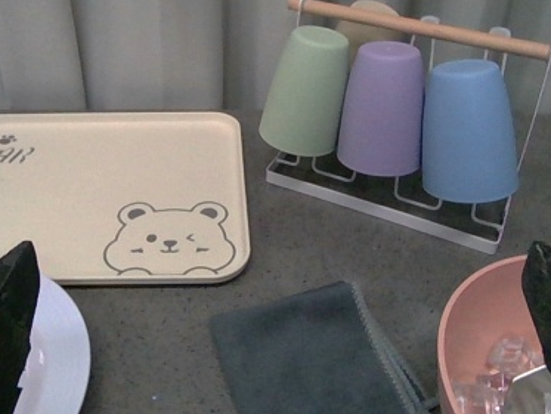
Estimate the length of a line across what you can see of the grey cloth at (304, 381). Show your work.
True span ≈ 12.1 cm
Edge pixels: (234, 402), (397, 354)
Apparent span = sqrt((397 - 234)^2 + (402 - 354)^2) = 170 px
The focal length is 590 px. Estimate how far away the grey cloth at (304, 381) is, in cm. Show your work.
Depth = focal length * true span / apparent span = 590 * 12.1 / 170 = 42.0 cm
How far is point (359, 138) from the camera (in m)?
0.531
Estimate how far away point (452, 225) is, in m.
0.547
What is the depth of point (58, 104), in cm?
74.8
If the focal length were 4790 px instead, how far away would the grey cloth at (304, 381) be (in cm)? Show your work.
Depth = focal length * true span / apparent span = 4790 * 12.1 / 170 = 340.9 cm
